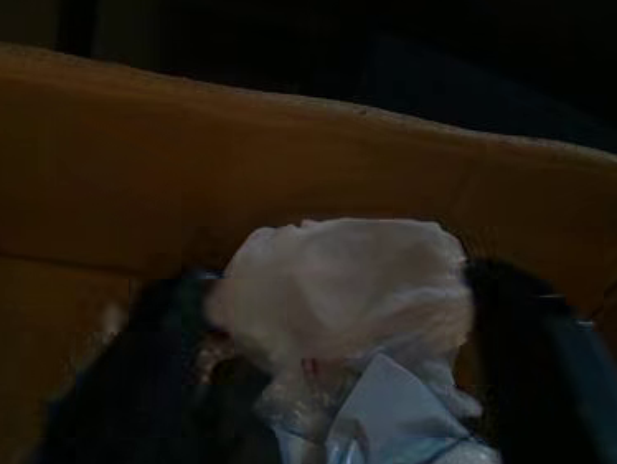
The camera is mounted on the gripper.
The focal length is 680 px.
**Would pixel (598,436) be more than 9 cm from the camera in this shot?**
No

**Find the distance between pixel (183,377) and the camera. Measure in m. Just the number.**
0.086

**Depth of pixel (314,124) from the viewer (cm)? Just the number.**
27.1

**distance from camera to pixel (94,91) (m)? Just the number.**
0.254

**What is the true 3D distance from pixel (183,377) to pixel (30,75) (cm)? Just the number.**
19.9

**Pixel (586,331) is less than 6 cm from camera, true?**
No

